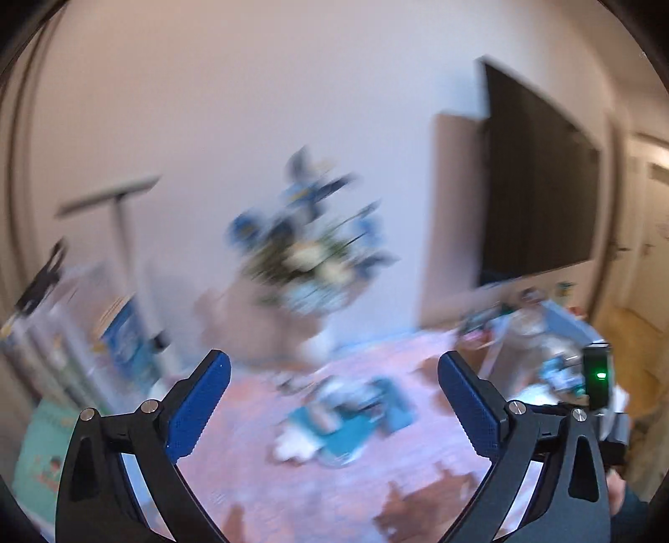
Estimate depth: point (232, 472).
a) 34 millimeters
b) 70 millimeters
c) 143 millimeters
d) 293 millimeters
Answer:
d
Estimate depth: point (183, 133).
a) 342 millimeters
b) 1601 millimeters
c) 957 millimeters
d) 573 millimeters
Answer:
a
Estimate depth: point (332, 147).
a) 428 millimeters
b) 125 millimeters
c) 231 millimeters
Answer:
a
